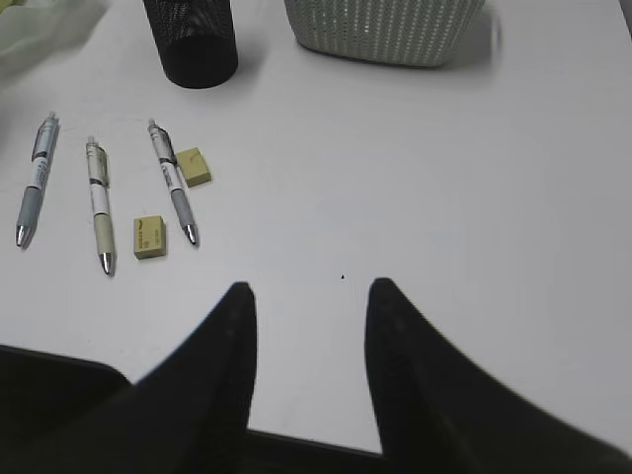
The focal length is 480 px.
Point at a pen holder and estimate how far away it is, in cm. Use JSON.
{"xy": [194, 32], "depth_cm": 43.3}
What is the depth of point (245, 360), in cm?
10.0
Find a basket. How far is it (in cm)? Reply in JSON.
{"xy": [418, 34], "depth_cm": 46.0}
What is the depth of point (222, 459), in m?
0.08
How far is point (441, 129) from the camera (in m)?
0.45
